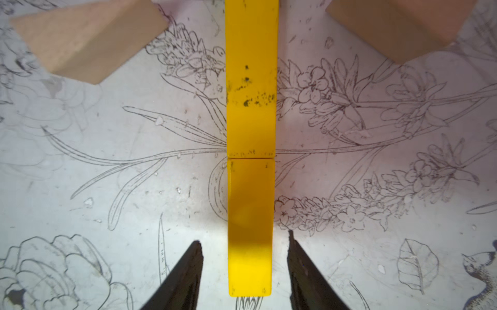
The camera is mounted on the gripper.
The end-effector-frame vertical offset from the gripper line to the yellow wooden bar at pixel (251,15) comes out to 0.108m up.
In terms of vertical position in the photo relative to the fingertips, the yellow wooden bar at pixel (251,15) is further up.
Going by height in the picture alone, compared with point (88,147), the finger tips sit lower.
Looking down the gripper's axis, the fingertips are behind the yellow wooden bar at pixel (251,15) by 0.055m.
